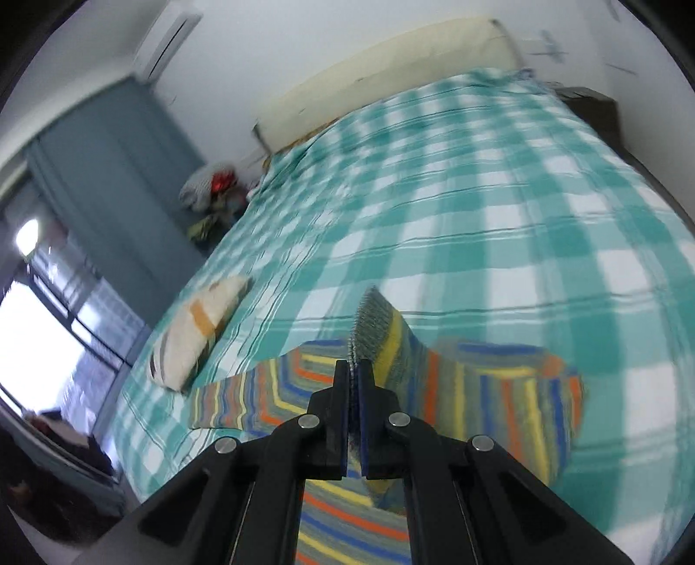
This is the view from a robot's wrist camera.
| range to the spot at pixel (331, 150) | 119.3 centimetres |
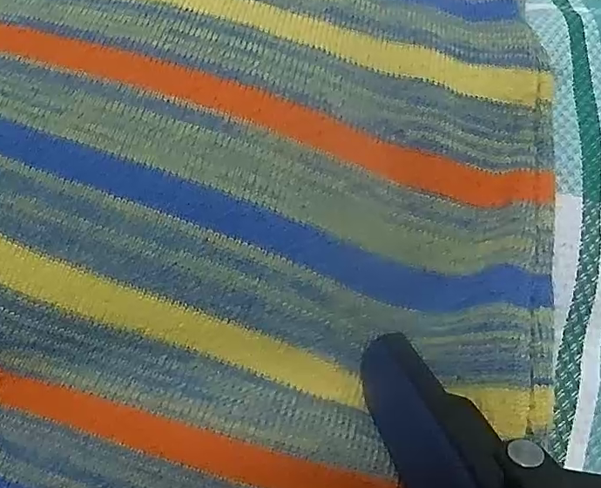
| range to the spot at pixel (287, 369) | 10.1 centimetres |
